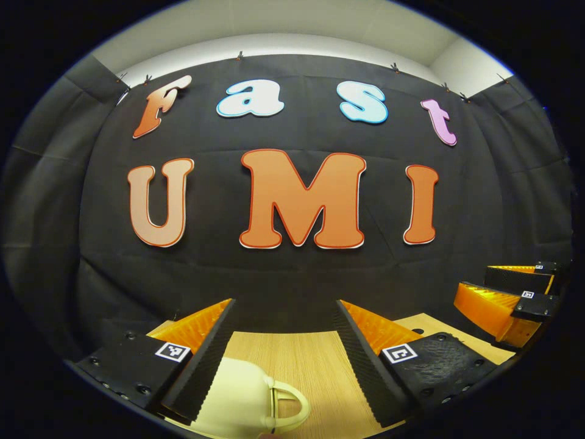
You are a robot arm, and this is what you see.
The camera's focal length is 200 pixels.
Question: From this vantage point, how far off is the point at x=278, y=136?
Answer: 22 in

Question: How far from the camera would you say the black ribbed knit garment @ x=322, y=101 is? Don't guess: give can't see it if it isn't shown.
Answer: can't see it

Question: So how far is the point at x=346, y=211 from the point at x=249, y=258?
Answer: 13 in

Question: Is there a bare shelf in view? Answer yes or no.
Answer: no

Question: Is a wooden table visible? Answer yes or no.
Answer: yes

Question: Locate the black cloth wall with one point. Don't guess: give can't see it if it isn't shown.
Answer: x=287, y=280

